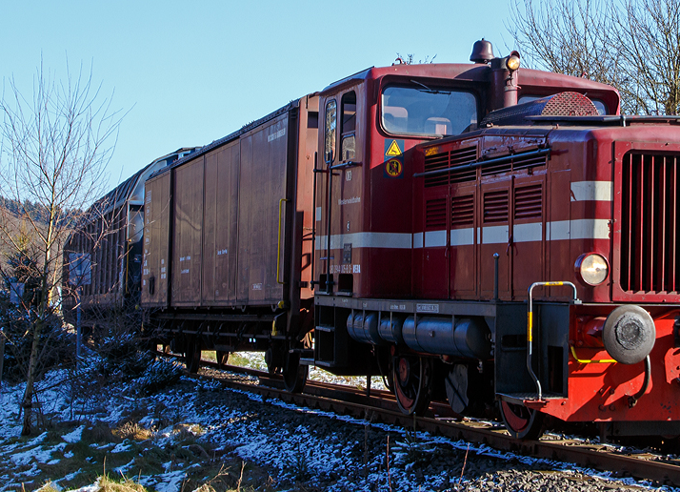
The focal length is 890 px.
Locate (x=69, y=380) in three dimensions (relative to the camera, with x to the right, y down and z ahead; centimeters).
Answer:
(-419, 208, 1399)

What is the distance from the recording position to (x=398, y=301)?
833 cm

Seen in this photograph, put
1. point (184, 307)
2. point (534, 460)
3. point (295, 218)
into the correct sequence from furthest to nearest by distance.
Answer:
point (184, 307)
point (295, 218)
point (534, 460)

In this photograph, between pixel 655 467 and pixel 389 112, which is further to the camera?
pixel 389 112

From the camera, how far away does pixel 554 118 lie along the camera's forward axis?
7490 millimetres

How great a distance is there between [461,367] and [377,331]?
96cm

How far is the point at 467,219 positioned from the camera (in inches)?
322

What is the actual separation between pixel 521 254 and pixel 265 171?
5.18 meters

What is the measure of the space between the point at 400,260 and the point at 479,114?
5.54 feet

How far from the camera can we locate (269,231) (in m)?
11.6

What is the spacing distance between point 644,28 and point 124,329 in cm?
1132

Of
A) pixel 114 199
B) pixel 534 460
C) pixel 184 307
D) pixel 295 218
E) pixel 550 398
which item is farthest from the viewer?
pixel 114 199

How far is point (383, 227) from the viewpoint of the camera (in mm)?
8866

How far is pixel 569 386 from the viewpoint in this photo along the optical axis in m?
6.47

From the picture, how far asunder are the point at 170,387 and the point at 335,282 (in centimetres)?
615

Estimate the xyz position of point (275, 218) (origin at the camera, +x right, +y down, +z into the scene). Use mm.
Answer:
(-821, -351, 11384)

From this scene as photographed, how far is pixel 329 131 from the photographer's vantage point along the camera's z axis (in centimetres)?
969

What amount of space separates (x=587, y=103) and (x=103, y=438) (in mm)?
6835

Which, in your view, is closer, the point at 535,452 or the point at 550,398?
the point at 550,398

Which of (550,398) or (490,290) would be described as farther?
(490,290)

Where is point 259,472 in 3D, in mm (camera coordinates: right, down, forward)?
(-740, 2072, 8359)

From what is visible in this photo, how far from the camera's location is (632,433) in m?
6.89

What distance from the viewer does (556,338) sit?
6624 millimetres
